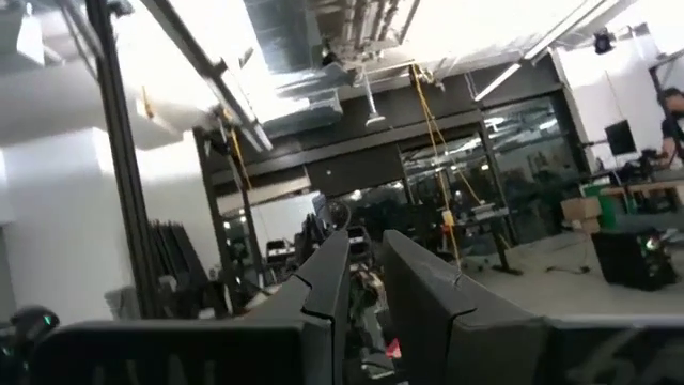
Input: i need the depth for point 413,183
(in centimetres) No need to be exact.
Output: roughly 400 centimetres
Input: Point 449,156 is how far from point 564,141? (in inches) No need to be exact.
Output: roughly 56 inches
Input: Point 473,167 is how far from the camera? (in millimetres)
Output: roughly 4044 millimetres
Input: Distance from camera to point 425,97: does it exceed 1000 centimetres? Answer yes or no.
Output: no
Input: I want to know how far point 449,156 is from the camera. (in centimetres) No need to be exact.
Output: roughly 405 centimetres
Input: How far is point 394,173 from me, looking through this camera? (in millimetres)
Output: roughly 4024 millimetres
